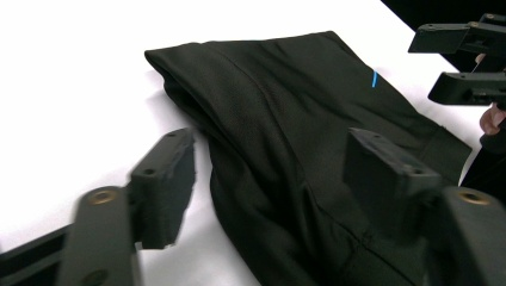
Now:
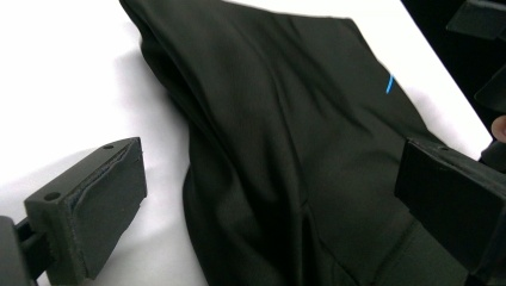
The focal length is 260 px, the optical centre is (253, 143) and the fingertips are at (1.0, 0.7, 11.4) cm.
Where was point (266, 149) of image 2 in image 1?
[264, 142]
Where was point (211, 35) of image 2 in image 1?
[213, 69]
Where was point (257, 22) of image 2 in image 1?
[247, 51]
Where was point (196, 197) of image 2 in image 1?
[220, 187]
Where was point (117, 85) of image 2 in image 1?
[151, 118]
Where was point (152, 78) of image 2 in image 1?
[176, 109]
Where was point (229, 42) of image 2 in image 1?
[227, 72]
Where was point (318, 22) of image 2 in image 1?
[301, 40]
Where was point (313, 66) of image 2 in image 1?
[301, 76]
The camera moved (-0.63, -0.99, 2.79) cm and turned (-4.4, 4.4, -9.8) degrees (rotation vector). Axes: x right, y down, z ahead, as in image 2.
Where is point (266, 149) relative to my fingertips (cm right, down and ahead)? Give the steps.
Match in image 1: (264, 142)
Lens distortion: small
Without the rotation = (264, 142) rotated by (4.4, -4.4, 9.8) degrees = (246, 122)
Shift in y = 122 - 149 = -27 px
Pixels from centre = 122 - 143 = -21 px
Depth = (focal length * move down - pixels from centre * move ahead) / shift = (260 * (-0.99) - (-21) * 2.79) / (-27) = (-257.4 - (-58.59)) / (-27) = -198.81 / (-27) = 7.4 cm
Right of the camera = (x - centre x) * depth / focal length = (266 - 253) * 7.4 / 260 = 0.4 cm
Down from the camera = (y - centre y) * depth / focal length = (149 - 143) * 7.4 / 260 = 0.2 cm
Offset = (right, down, depth) - fingertips = (0.4, 0.2, 7.4) - (1.0, 0.7, 11.4) = (-0.6, -0.5, -4.0) cm
Between the fingers? maybe
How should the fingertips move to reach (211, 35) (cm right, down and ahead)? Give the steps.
Match in image 1: (213, 69)
Lens distortion: small
Without the rotation = (213, 69) rotated by (4.4, -4.4, 9.8) degrees = (207, 38)
Shift in x = 207 - 211 = -4 px, too small to triangulate
Depth ≈ 8.5 cm
Right of the camera = (x - centre x) * depth / focal length = (211 - 253) * 8.5 / 260 = -1.4 cm
Down from the camera = (y - centre y) * depth / focal length = (35 - 143) * 8.5 / 260 = -3.5 cm
Offset = (right, down, depth) - fingertips = (-1.4, -3.5, 8.5) - (1.0, 0.7, 11.4) = (-2.4, -4.2, -2.9) cm
Between the fingers? no
